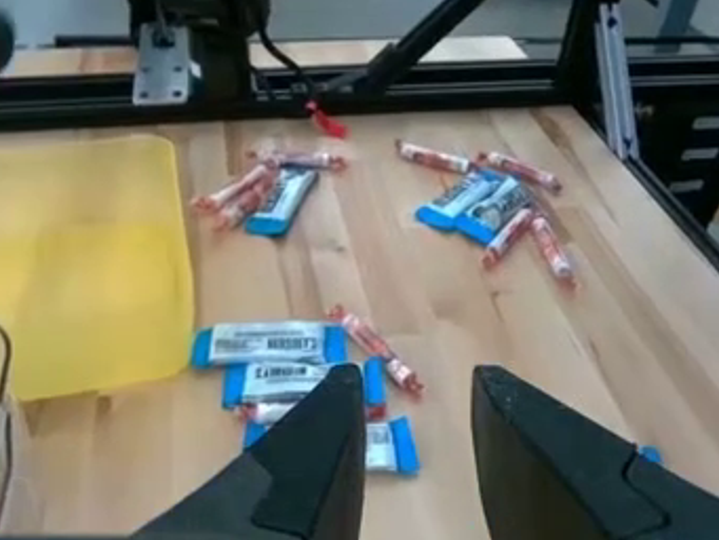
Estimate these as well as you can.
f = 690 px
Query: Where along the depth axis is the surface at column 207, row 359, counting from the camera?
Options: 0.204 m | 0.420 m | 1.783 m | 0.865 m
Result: 0.420 m
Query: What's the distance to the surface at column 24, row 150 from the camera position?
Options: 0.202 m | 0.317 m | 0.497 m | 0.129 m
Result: 0.497 m
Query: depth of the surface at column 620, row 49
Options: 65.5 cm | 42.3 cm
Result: 65.5 cm
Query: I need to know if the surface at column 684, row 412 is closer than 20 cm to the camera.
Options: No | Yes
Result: No
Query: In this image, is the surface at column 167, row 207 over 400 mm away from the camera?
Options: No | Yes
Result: Yes
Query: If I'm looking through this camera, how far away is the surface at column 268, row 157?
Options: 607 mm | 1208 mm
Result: 607 mm
